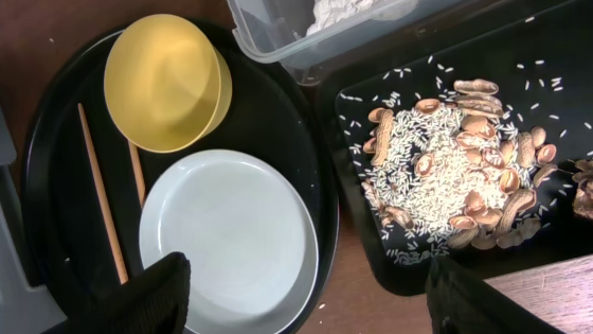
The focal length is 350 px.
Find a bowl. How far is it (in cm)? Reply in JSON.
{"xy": [166, 71], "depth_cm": 33.9}
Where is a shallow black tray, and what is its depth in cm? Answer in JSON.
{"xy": [268, 129], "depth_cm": 32.6}
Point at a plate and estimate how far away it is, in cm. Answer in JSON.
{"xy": [226, 214], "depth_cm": 34.0}
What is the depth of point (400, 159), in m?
0.297
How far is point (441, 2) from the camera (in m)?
0.247
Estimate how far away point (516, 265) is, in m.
0.263
